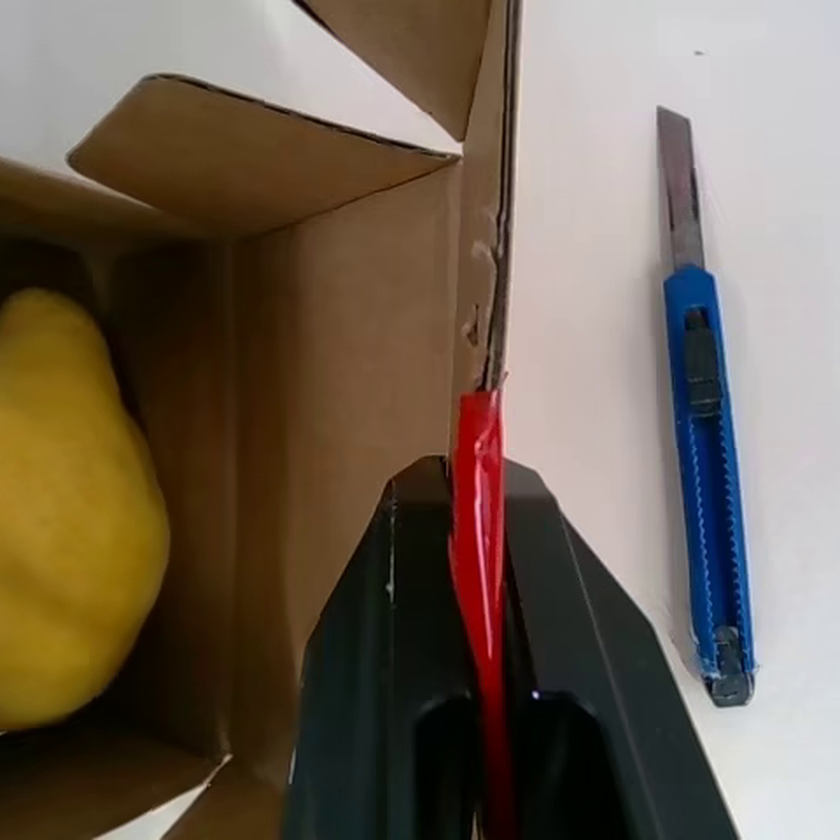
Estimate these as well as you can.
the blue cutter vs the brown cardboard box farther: The blue cutter
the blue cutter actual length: 17 cm
